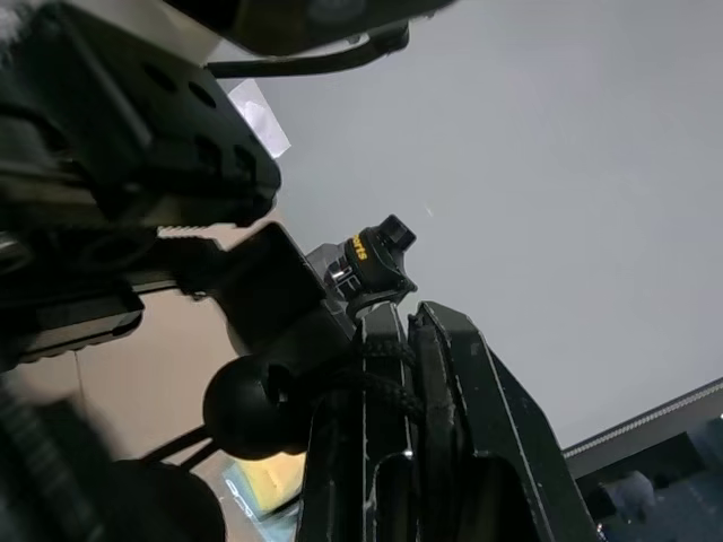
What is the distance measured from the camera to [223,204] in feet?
0.288

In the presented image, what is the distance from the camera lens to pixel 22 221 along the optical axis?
0.233 ft

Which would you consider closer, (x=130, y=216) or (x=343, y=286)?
(x=130, y=216)

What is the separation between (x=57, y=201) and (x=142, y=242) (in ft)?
0.089

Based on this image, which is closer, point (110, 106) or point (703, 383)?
point (110, 106)

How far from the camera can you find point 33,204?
0.229 feet

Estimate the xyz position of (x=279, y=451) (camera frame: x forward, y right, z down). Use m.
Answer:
(0.090, -0.016, 0.037)

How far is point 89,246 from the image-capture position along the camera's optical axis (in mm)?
89

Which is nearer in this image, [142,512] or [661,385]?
[142,512]

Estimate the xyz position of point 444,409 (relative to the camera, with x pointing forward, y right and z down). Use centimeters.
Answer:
(6.5, 1.3, 2.0)

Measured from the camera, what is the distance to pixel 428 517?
0.206 ft

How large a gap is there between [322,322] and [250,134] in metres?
0.048

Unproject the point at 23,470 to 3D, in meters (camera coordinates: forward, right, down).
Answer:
(0.077, -0.058, 0.035)

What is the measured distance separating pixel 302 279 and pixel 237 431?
48mm

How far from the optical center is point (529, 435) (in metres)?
0.062

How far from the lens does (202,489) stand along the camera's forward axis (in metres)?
0.109

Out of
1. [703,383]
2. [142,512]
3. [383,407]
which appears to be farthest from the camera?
[703,383]

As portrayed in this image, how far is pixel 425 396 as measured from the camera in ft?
0.219

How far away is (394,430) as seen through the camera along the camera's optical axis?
0.062m

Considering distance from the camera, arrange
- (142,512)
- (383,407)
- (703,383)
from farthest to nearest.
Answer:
(703,383) → (142,512) → (383,407)

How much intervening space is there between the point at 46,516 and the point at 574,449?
2.287ft

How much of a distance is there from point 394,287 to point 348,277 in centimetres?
4.5

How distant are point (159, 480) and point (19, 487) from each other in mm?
34
